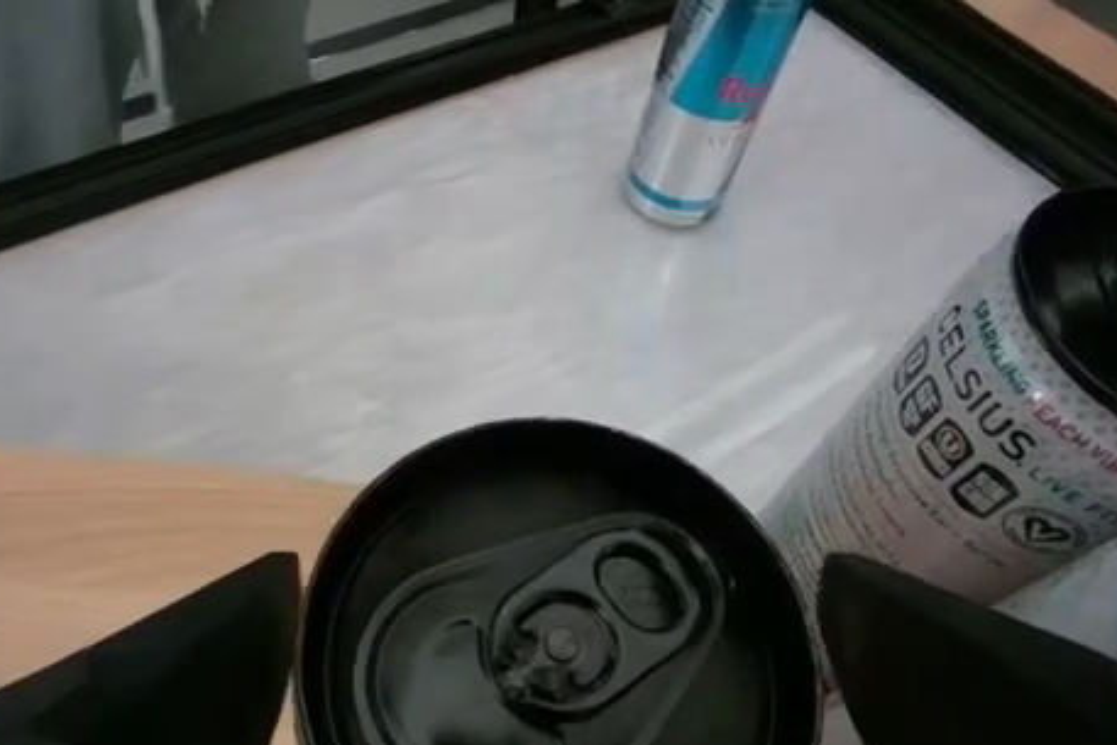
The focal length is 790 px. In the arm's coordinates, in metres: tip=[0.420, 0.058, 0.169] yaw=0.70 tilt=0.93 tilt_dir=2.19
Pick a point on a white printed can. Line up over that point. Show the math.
White printed can: at (1057, 357)
Going straight down, the gripper lands at: (553, 584)
Offset right in the image ≈ 0.070 m
Offset up in the image ≈ 0.027 m
Image right, in the arm's axes = (cos(yaw), sin(yaw)) = (cos(0.70), sin(0.70)) = (0.765, 0.644)
Image up, in the arm's axes = (-sin(yaw), cos(yaw)) = (-0.644, 0.765)
Move = offset right × image right + offset up × image up = 0.070 × (0.765, 0.644) + 0.027 × (-0.644, 0.765) = (0.036, 0.066) m
Goal = tip + move = (0.420, 0.058) + (0.036, 0.066) = (0.456, 0.124) m
Distance to move = √(0.036² + 0.066²) = 0.075 m
Already lined up (within 0.02 m)? 0.075 ≥ 0.02, so no
